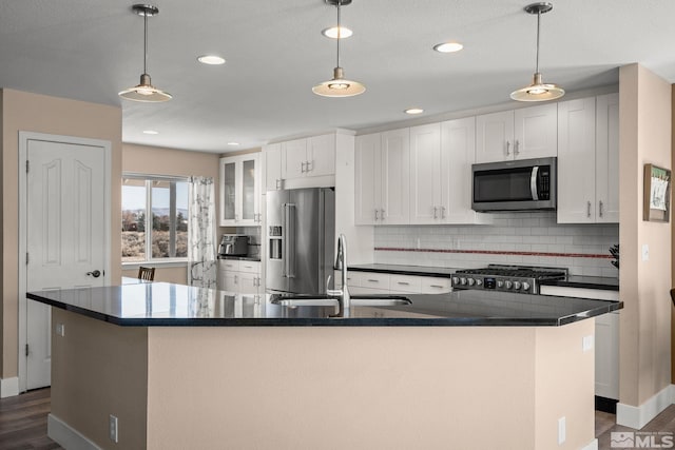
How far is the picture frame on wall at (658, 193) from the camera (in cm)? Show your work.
Edges: (657, 165), (655, 222)
Physical size ≈ 38.4 cm
Apparent size = √((657 − 655)² + (222 − 165)²) = 57 px
Focal length ≈ 570 px
Distance = focal length × physical size / apparent size = 570 × 38.4 / 57 = 384.0 cm
